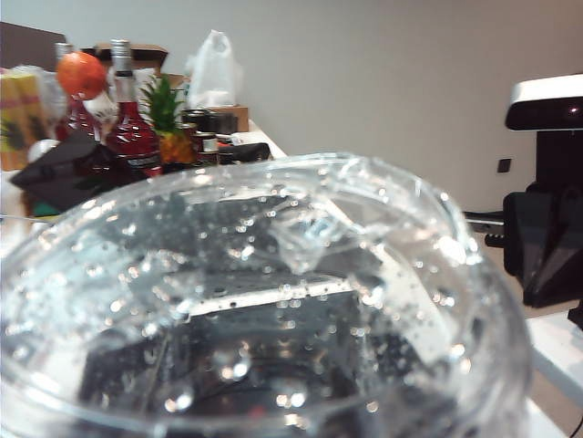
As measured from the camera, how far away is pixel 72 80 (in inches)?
26.01

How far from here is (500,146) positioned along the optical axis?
2115mm

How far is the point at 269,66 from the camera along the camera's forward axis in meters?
1.65

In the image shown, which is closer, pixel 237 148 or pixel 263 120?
pixel 237 148

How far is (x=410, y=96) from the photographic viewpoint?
1879 millimetres

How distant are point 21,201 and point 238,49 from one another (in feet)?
3.84

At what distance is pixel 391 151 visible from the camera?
6.383 feet

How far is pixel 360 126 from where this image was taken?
6.089 ft

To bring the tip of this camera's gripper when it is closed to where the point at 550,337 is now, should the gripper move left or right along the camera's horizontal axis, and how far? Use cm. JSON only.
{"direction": "right", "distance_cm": 25.8}

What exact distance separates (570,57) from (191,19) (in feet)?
5.95

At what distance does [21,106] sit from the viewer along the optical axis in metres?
0.69

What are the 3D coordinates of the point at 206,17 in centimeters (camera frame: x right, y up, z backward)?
(-34.5, 75.1, -154.6)

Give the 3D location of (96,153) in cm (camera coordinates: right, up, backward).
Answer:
(-32.0, 10.4, -65.4)

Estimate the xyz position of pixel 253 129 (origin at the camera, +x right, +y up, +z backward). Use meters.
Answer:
(-0.171, 0.342, -1.555)

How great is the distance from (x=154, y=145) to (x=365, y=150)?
4.380 feet

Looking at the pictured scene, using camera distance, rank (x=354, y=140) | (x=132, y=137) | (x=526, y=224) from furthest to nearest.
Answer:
(x=354, y=140) > (x=132, y=137) > (x=526, y=224)

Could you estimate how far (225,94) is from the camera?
4.859 feet

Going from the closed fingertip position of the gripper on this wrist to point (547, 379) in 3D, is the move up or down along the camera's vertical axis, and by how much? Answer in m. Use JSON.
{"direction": "down", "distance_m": 0.105}

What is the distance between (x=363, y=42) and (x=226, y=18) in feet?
1.86

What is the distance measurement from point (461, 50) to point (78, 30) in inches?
61.50

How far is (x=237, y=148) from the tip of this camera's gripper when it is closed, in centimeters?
97.7

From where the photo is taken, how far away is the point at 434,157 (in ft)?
6.66

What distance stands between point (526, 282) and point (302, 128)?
1616 mm

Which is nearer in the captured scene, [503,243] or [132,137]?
[503,243]

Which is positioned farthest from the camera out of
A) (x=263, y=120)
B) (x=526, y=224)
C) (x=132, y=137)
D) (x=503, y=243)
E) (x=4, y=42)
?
(x=263, y=120)

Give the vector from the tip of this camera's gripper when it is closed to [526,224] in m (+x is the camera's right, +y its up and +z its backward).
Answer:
(0.148, 0.036, -0.160)

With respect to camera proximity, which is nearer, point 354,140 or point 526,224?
point 526,224
